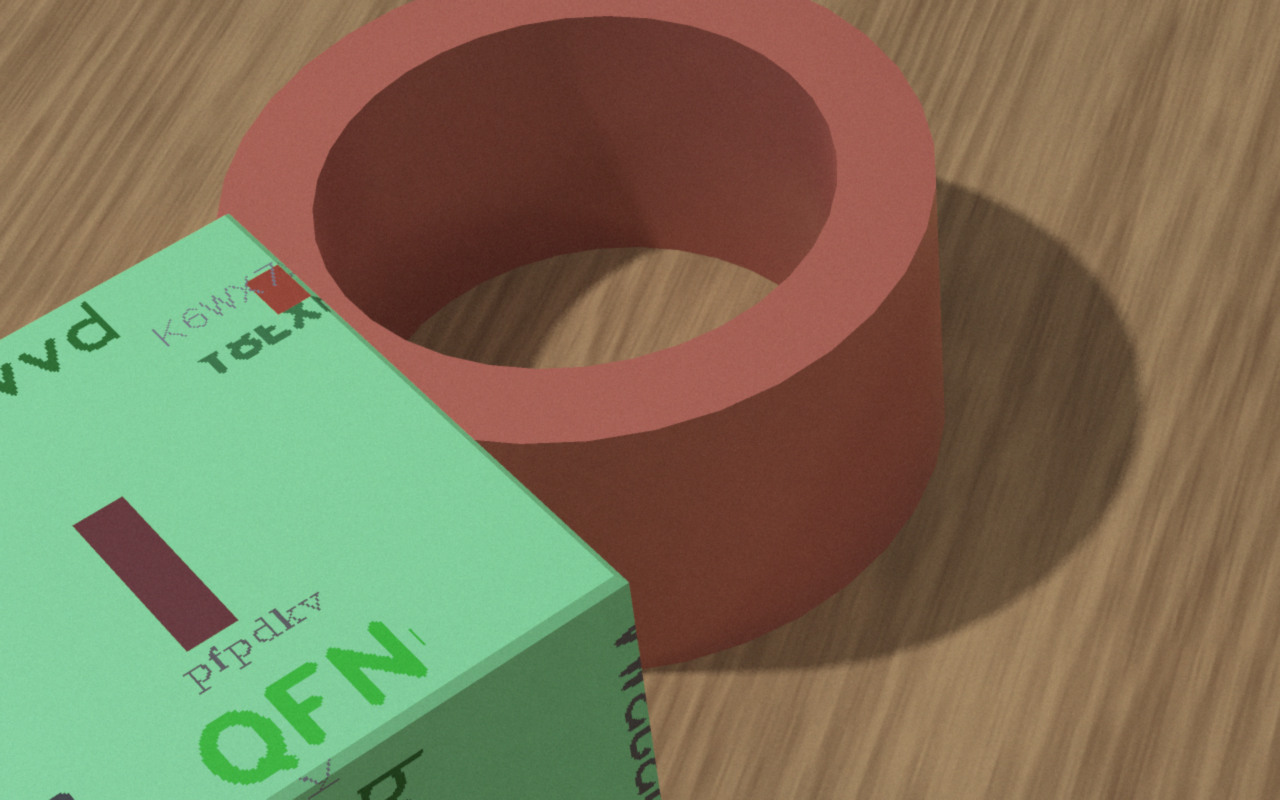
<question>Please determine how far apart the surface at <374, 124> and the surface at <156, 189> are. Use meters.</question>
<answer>about 0.075 m</answer>
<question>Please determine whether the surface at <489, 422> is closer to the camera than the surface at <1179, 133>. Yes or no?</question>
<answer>yes</answer>
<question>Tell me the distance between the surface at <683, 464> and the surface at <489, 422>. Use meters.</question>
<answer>about 0.027 m</answer>
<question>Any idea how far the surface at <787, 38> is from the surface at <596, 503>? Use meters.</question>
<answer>about 0.087 m</answer>
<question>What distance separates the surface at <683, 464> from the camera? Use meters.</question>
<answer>about 0.416 m</answer>
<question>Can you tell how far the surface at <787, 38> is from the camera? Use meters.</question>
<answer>about 0.464 m</answer>
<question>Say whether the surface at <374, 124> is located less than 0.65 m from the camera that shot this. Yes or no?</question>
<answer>yes</answer>
